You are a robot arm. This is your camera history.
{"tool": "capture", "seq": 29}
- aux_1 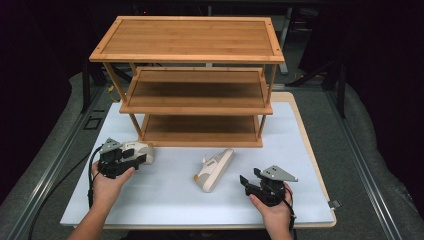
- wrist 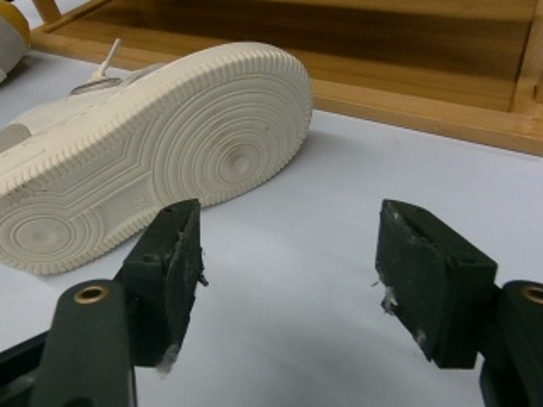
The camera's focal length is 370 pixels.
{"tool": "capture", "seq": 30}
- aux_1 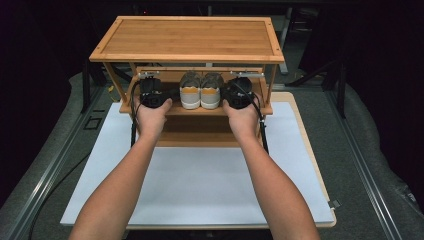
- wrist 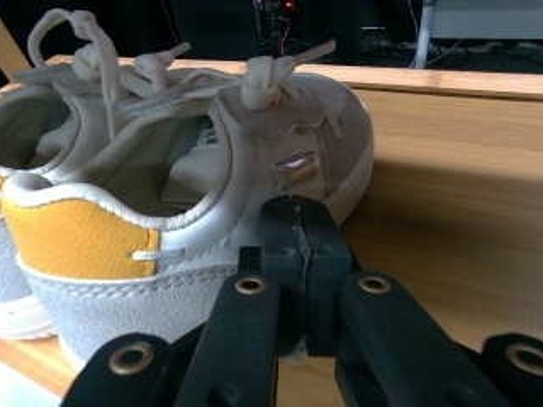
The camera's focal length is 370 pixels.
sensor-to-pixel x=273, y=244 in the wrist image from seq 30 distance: 79 mm
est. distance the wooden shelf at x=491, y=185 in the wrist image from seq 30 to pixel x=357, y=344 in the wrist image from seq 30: 123 mm
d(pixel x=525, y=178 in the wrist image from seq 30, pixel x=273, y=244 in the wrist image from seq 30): 135 mm
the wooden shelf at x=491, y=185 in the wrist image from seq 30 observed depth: 159 mm
